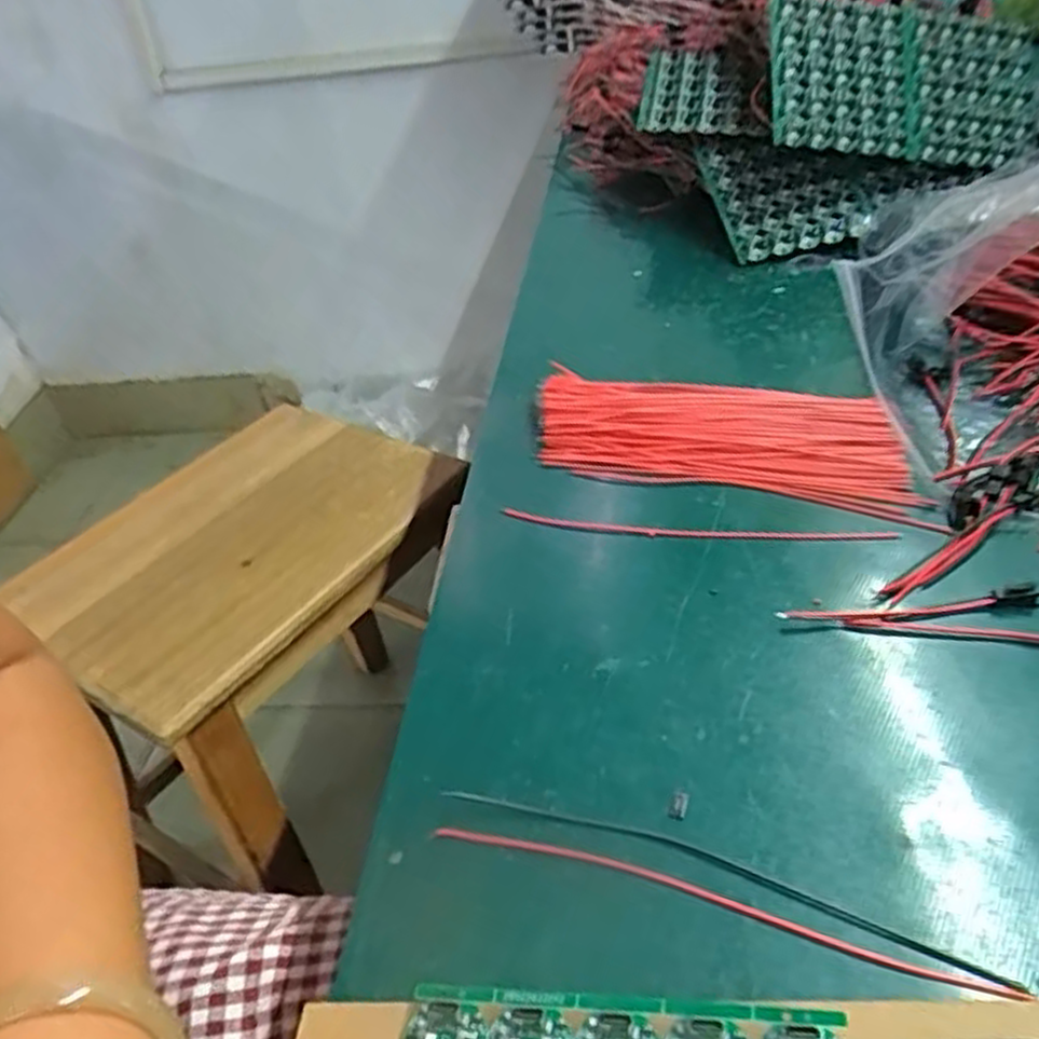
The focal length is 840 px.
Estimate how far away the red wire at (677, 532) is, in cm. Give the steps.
Opposite edges: (505, 515), (894, 540)
True size ≈ 17.3 cm
Size in the image = √((894 - 505)² + (540 - 515)²) = 390 px
Depth = focal length · true size / size in the image = 840 · 17.3 / 390 = 37.3 cm
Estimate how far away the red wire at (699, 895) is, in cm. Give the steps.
Opposite edges: (457, 828), (1034, 999)
True size ≈ 17.8 cm
Size in the image = √((1034 - 457)² + (999 - 828)²) = 602 px
Depth = focal length · true size / size in the image = 840 · 17.8 / 602 = 24.8 cm
